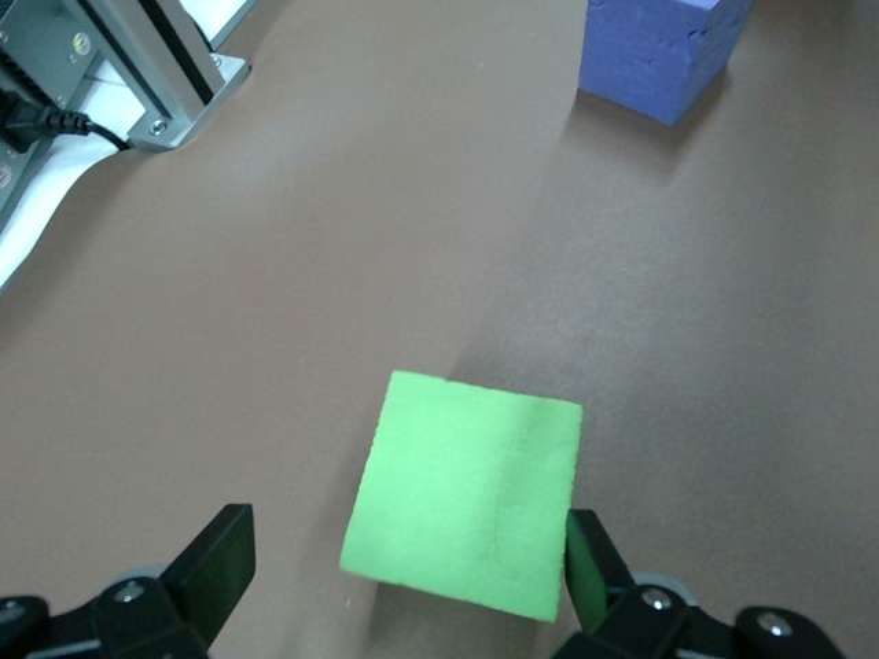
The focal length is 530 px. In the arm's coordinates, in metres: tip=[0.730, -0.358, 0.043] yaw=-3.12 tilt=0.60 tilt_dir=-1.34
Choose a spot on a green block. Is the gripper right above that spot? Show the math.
Green block: pixel (467, 501)
Going straight down, the gripper lands at: (410, 536)
Gap right in the image ≈ 0.020 m
Gap up in the image ≈ 0.007 m
Image right, in the arm's axes = (cos(yaw), sin(yaw)) = (cos(-3.12), sin(-3.12)) = (-1.000, -0.022)
Image up, in the arm's axes = (-sin(yaw), cos(yaw)) = (0.022, -1.000)
Move = gap right · image right + gap up · image up = 0.020 · (-1.000, -0.022) + 0.007 · (0.022, -1.000) = (-0.020, -0.007) m
Goal = tip + move = (0.730, -0.358) + (-0.020, -0.007) = (0.710, -0.365) m
Length of the move = √((-0.020)² + (-0.007)²) = 0.021 m
Lined up (within 0.02 m)? 0.021 ≥ 0.02, so no
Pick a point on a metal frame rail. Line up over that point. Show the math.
Metal frame rail: pixel (151, 69)
Going straight down, the gripper lands at: (410, 536)
Gap right in the image ≈ -0.148 m
Gap up in the image ≈ 0.248 m
Image right, in the arm's axes = (cos(yaw), sin(yaw)) = (cos(-3.12), sin(-3.12)) = (-1.000, -0.022)
Image up, in the arm's axes = (-sin(yaw), cos(yaw)) = (0.022, -1.000)
Move = gap right · image right + gap up · image up = -0.148 · (-1.000, -0.022) + 0.248 · (0.022, -1.000) = (0.153, -0.245) m
Goal = tip + move = (0.730, -0.358) + (0.153, -0.245) = (0.883, -0.603) m
Length of the move = √(0.153² + (-0.245)²) = 0.289 m
Lined up already (within 0.02 m)? 0.289 ≥ 0.02, so no
